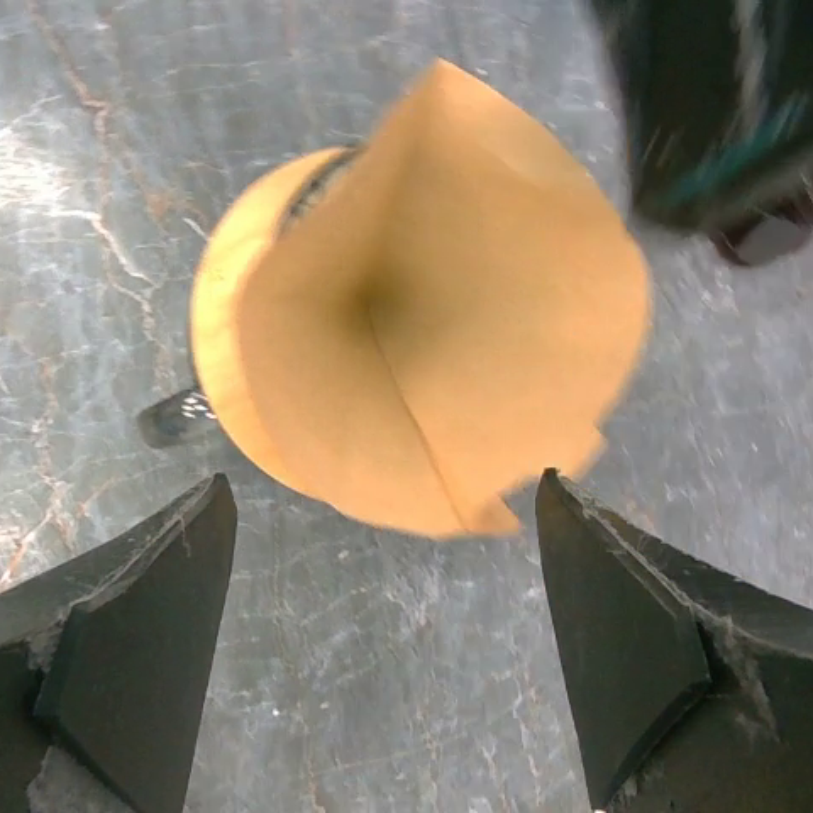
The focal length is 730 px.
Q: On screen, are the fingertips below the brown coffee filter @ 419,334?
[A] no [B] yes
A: B
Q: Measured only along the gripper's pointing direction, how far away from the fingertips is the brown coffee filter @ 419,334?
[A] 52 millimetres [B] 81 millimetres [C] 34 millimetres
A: B
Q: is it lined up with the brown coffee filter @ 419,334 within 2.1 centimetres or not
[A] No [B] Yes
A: A
